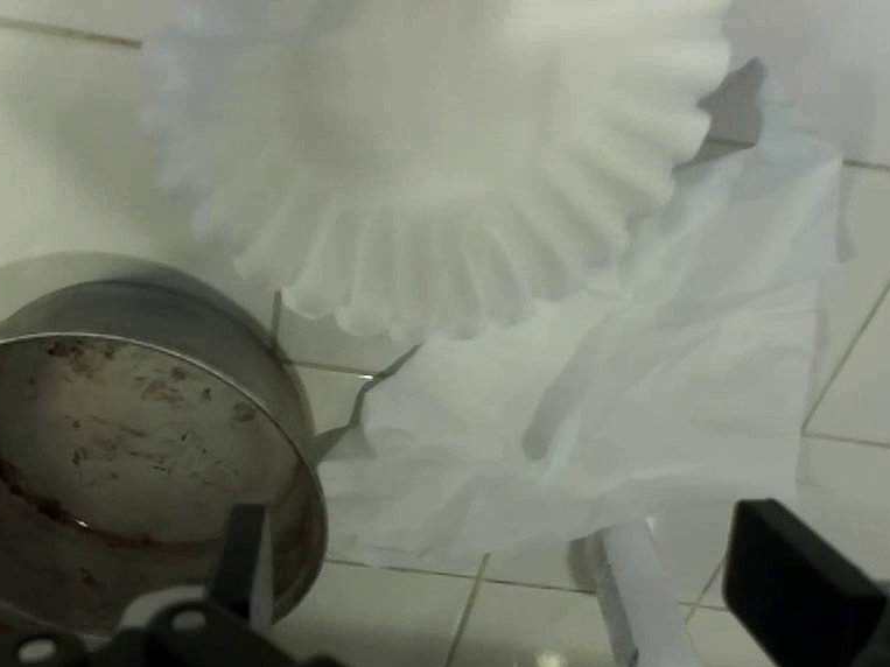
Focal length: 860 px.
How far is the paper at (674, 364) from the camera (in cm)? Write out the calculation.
True size ≈ 19.5 cm
Edge pixels: (426, 557), (835, 241)
Apparent size = sqrt((835 - 426)^2 + (557 - 241)^2) = 517 px
Depth = focal length * true size / apparent size = 860 * 19.5 / 517 = 32.4 cm
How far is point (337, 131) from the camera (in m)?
0.284
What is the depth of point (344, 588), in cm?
43.0
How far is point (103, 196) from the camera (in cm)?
30.2
